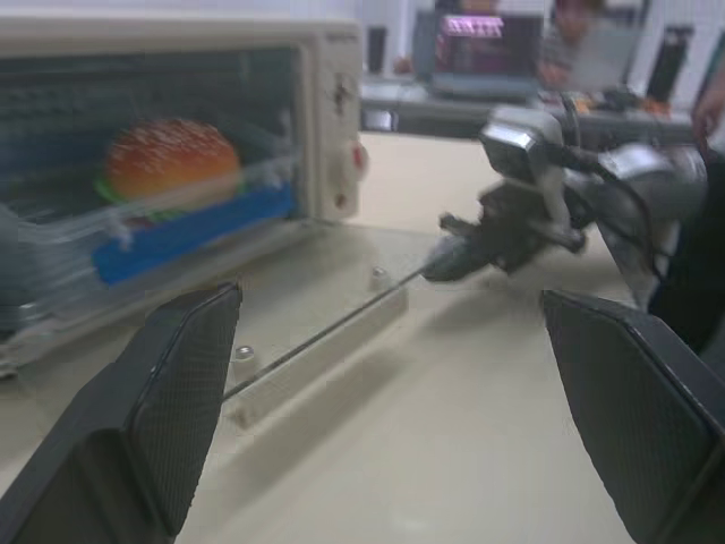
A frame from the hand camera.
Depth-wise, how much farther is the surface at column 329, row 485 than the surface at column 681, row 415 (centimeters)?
14.6 centimetres

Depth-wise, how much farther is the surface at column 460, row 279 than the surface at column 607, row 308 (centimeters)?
25.7 centimetres

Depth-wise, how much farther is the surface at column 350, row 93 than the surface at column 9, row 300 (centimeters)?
13.7 centimetres

